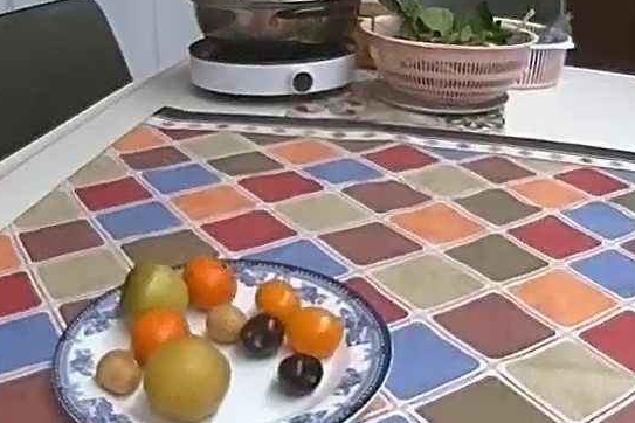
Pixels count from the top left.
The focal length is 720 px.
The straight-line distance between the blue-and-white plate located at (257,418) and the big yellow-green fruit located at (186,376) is 2.0 in.
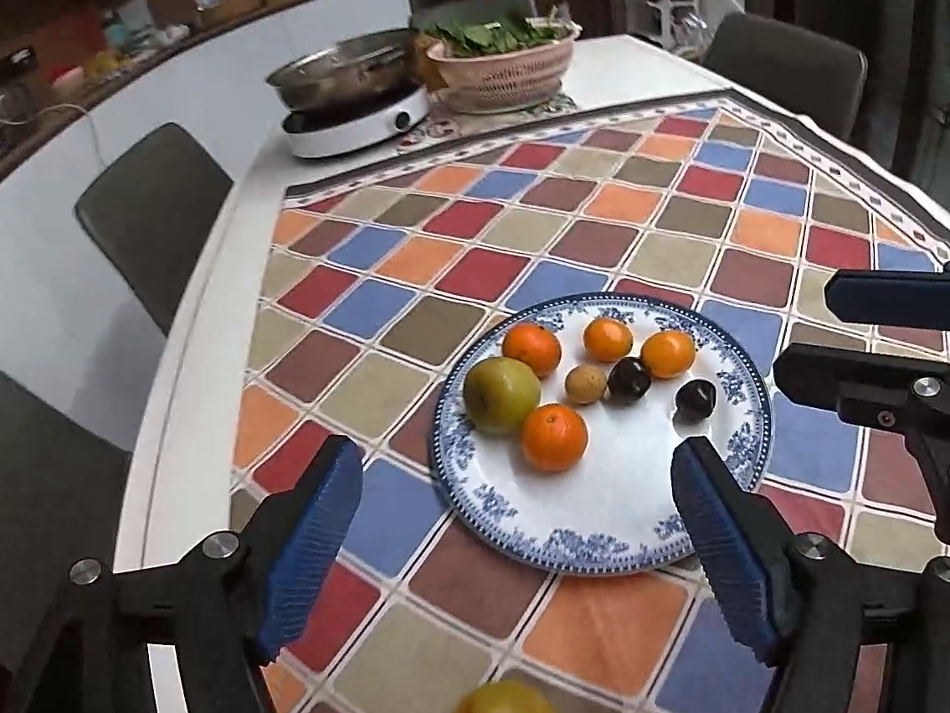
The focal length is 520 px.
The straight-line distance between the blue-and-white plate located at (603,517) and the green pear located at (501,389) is 3.8 in.
